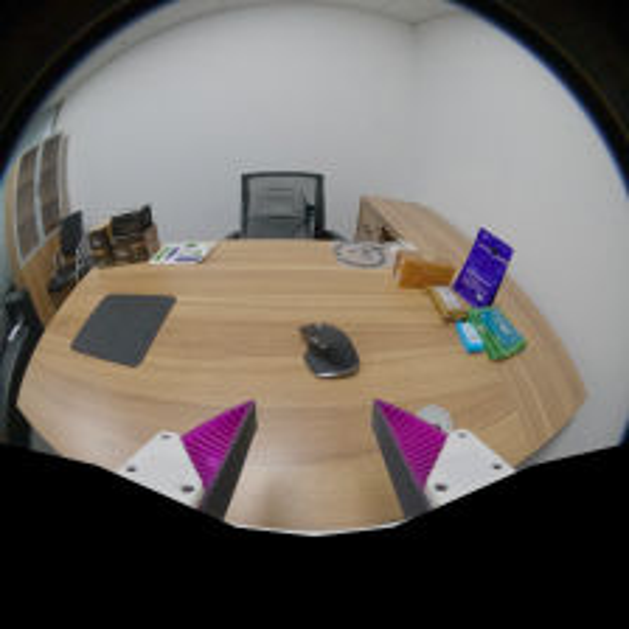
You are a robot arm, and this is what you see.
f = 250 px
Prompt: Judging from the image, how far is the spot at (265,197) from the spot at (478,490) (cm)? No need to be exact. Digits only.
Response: 117

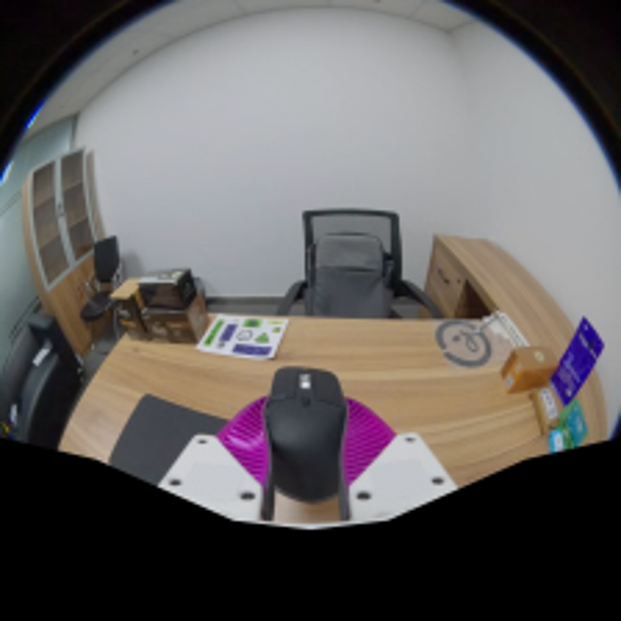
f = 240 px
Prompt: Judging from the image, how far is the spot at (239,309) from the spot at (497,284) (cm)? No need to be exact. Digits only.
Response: 180

